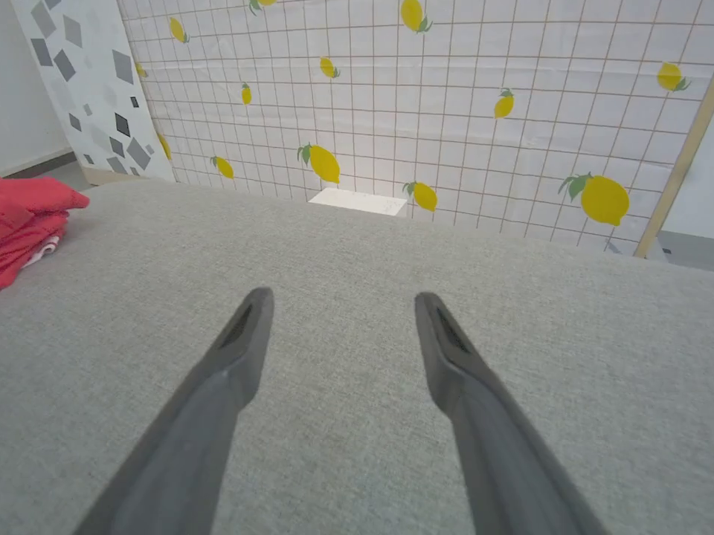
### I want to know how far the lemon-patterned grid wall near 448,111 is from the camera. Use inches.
About 28.8 inches

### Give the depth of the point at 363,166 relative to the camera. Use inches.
About 34.3 inches

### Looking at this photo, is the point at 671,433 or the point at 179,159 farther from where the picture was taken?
The point at 179,159

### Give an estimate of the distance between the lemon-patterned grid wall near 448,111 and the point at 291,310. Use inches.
About 25.5 inches

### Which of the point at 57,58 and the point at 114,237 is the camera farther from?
The point at 57,58

